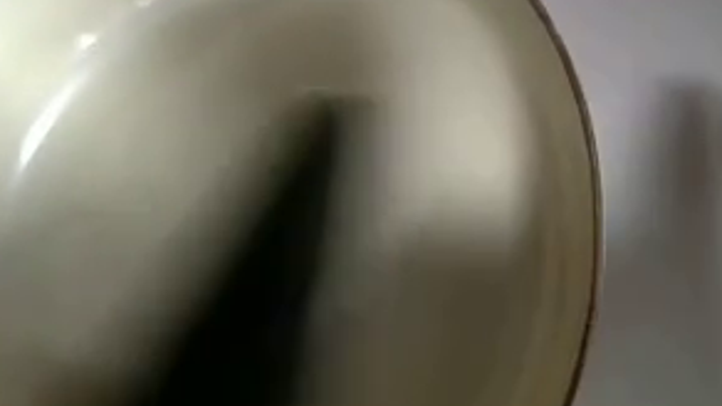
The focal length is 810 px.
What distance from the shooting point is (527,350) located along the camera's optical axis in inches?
5.27

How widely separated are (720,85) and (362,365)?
8.1cm

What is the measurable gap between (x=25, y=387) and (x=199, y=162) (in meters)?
0.051

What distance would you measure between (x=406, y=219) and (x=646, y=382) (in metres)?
0.050

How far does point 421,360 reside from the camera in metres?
0.142

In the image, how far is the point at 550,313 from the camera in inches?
5.28

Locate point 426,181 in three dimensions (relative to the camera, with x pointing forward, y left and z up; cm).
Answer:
(14.6, -1.2, 0.4)

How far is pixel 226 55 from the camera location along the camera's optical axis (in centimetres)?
16.5

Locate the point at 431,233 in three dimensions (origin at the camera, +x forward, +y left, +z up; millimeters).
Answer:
(145, -13, -5)

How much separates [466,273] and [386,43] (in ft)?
0.147

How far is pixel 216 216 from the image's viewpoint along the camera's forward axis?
16.2 cm

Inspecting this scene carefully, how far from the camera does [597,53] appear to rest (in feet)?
0.485

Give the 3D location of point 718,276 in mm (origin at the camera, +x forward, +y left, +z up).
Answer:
(133, -61, -13)

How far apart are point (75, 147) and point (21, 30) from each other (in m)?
0.025

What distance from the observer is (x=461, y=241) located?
142mm

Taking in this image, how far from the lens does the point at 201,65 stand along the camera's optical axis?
6.54 inches

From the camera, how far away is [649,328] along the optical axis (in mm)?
136

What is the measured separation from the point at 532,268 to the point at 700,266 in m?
0.030
